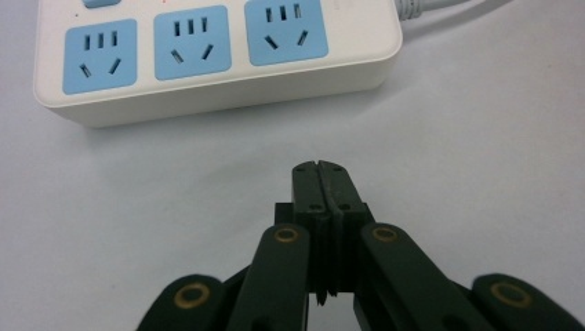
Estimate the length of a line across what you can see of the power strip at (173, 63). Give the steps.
True span ≈ 16.0 cm
Opposite edges: (36, 63), (391, 63)
Span in the image = 391 − 36 = 355 px
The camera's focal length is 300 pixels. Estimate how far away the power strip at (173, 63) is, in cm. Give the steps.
Depth = focal length × true span / span in the image = 300 × 16.0 / 355 = 13.5 cm
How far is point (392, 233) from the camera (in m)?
0.07
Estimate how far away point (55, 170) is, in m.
0.15
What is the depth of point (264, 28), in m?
0.13
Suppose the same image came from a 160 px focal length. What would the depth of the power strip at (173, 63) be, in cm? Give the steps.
Depth = focal length × true span / span in the image = 160 × 16.0 / 355 = 7.2 cm
